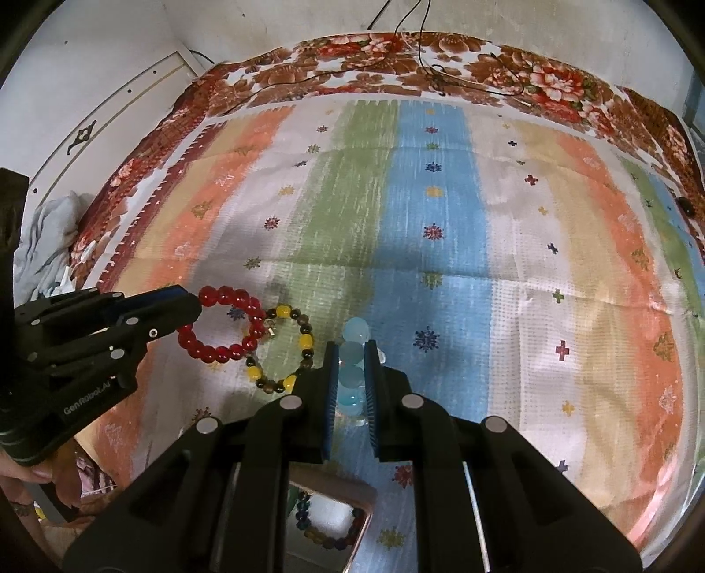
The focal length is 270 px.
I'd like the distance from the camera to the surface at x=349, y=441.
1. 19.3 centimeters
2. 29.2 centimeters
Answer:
1.
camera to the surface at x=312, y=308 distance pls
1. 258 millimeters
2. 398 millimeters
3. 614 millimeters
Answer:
1.
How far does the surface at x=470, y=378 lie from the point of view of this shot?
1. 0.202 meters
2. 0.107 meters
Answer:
1.
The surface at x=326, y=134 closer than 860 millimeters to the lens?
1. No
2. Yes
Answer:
2.
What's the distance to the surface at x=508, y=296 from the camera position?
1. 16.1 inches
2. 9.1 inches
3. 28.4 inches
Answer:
2.
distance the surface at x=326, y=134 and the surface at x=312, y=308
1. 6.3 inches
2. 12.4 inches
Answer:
2.
